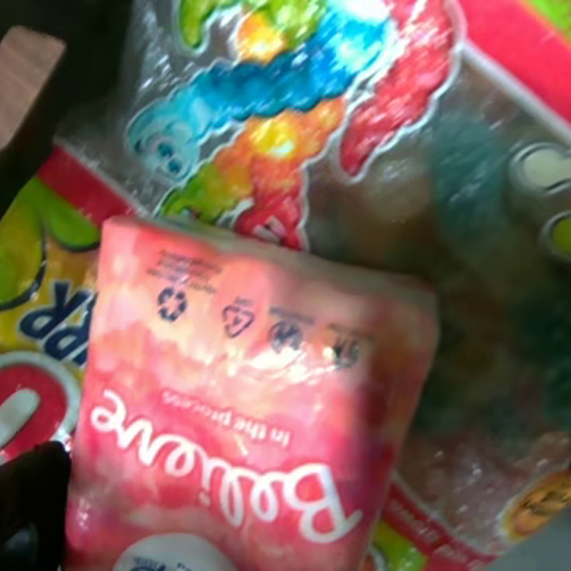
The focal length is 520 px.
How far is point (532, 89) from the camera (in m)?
0.075
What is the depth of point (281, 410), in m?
0.074
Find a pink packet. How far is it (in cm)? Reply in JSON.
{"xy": [264, 343], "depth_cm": 7.4}
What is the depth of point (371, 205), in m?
0.089
